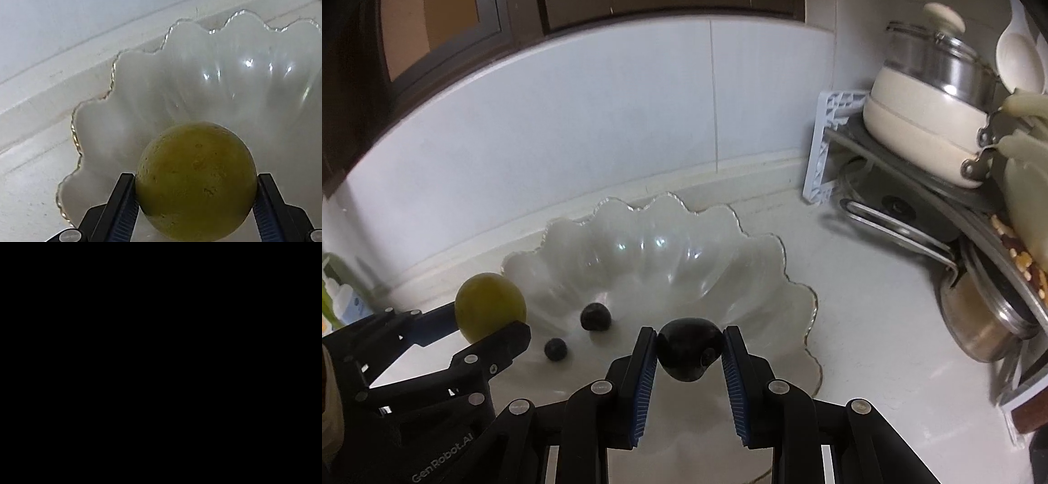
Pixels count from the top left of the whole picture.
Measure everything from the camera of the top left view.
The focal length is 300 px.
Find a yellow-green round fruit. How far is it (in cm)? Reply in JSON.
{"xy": [196, 182], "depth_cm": 9.7}
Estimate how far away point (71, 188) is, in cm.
16.7
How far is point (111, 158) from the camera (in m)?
0.210
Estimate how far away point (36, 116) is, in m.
0.264
